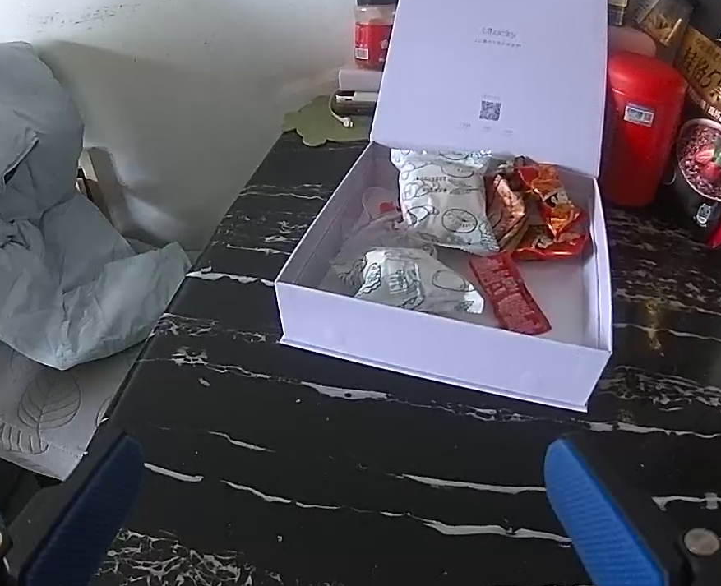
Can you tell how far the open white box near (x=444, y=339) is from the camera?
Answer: 0.313 m
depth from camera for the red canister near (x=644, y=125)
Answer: 0.423 m
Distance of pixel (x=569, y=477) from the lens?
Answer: 0.097 m
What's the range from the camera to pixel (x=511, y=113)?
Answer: 0.446 m
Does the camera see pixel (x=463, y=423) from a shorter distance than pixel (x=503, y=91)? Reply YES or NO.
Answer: YES
